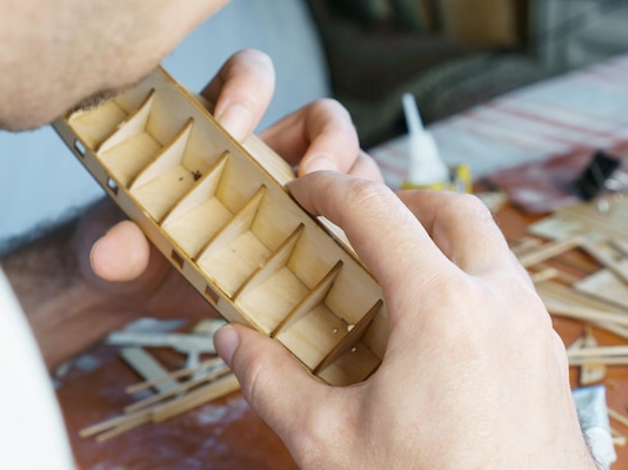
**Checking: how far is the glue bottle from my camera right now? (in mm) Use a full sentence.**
The glue bottle has a depth from the camera of 888 millimetres.

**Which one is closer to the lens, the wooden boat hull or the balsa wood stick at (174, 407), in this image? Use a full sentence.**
Of the balsa wood stick at (174, 407) and the wooden boat hull, the one nearer the lens is the wooden boat hull.

